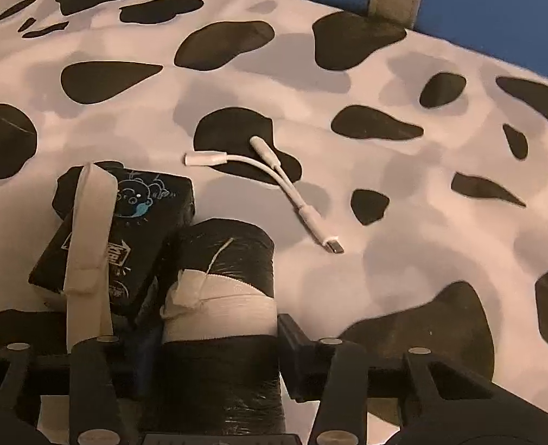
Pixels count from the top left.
How far from the camera would you say the cow-print sheet at (388, 230) is? Round it. Spell it out. twenty centimetres
How far off is the black roll from whoever took this picture? Round it. Spell it out. twelve centimetres
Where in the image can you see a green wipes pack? no green wipes pack visible
Where in the image can you see a black tissue pack? (122, 230)
